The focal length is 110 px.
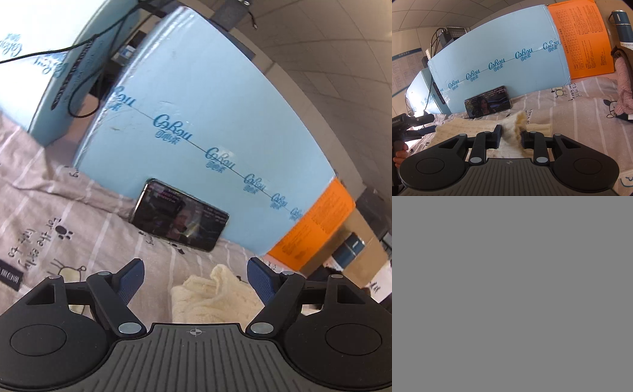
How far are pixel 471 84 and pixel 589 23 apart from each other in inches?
18.12

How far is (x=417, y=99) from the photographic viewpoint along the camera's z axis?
1.704 feet

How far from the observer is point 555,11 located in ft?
0.866

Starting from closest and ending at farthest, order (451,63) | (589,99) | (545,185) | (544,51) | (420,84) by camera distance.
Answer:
1. (545,185)
2. (589,99)
3. (544,51)
4. (451,63)
5. (420,84)

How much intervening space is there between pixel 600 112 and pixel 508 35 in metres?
0.296

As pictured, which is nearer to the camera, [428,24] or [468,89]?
[468,89]

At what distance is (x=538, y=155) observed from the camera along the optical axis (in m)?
0.059

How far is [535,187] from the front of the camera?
3.7 centimetres

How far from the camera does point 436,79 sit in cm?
36.5

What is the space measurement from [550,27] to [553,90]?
18.8 cm

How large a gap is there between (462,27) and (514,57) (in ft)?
14.257

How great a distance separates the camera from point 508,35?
285mm

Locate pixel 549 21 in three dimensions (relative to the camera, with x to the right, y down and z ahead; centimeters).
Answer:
(11.8, -22.8, 25.3)

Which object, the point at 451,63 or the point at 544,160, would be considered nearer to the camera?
the point at 544,160

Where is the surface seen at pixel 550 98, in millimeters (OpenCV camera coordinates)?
(111, -6, 288)

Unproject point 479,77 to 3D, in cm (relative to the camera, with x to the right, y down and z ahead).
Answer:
(-9.2, -7.3, 34.4)

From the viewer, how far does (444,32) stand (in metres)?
0.355

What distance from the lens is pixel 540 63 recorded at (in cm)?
30.9

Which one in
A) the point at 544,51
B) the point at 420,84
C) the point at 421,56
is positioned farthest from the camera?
the point at 421,56

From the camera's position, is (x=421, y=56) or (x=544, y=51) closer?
(x=544, y=51)

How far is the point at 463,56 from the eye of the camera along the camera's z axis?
0.322 metres

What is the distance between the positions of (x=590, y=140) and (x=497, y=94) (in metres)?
0.281

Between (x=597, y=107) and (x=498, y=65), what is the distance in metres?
0.280
